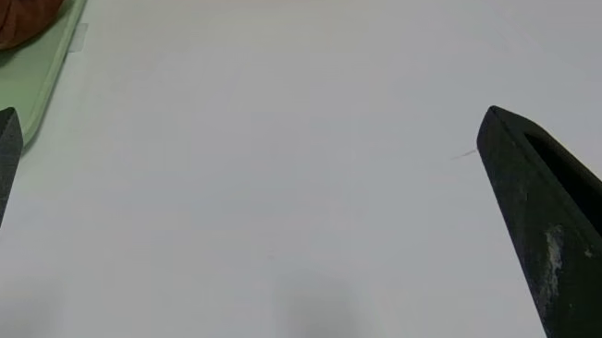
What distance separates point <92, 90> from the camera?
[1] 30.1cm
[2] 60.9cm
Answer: 1
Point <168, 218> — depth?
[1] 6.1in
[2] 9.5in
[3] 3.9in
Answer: 2
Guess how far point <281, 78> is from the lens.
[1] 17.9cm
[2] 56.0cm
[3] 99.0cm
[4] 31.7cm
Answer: 4
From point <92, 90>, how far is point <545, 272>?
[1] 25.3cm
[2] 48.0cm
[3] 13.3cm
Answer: 1
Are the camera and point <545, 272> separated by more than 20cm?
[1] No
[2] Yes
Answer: 1
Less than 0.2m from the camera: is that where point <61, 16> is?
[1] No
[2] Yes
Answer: 1
